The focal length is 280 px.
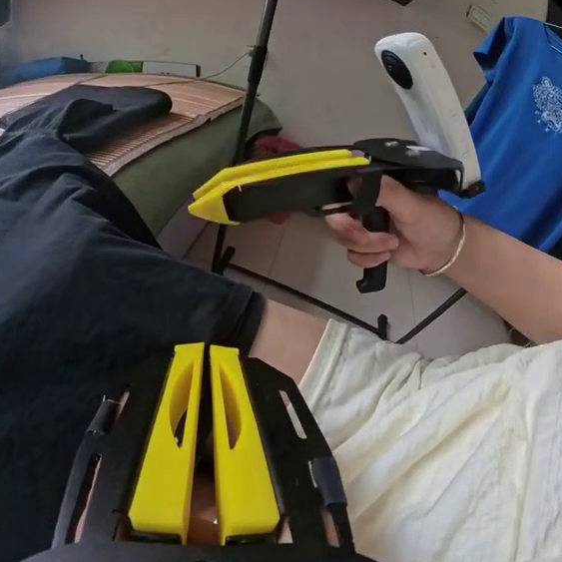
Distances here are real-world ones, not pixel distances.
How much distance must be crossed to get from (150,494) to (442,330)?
6.130 ft

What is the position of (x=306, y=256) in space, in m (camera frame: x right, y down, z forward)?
(0.142, -0.138, 1.574)

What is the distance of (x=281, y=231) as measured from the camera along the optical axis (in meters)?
1.641

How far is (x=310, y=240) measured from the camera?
1.686 m

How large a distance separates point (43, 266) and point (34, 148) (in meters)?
0.461

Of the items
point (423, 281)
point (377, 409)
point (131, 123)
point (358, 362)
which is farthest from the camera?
point (423, 281)

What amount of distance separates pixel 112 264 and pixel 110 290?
31 millimetres

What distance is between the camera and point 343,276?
158.1 centimetres

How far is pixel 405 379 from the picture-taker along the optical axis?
25.8 centimetres

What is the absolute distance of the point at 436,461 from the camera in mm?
144

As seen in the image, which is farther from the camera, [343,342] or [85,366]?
[343,342]

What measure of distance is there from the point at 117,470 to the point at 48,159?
24.63 inches

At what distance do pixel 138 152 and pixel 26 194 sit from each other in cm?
27.1

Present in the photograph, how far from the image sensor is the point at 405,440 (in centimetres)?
16.7

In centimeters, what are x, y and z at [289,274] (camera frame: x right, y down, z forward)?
(4.6, -3.6, 143.6)

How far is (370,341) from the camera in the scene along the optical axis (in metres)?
0.306

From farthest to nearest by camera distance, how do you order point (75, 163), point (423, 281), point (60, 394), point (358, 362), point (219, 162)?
point (423, 281) → point (219, 162) → point (75, 163) → point (358, 362) → point (60, 394)

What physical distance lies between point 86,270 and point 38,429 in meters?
0.148

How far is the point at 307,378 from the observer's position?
0.255 m

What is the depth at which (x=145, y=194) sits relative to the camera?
0.564 m

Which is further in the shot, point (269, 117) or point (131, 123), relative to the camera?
point (269, 117)

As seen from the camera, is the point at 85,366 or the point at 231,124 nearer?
the point at 85,366

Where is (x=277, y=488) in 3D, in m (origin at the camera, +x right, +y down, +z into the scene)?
(0.002, 0.053, 0.060)
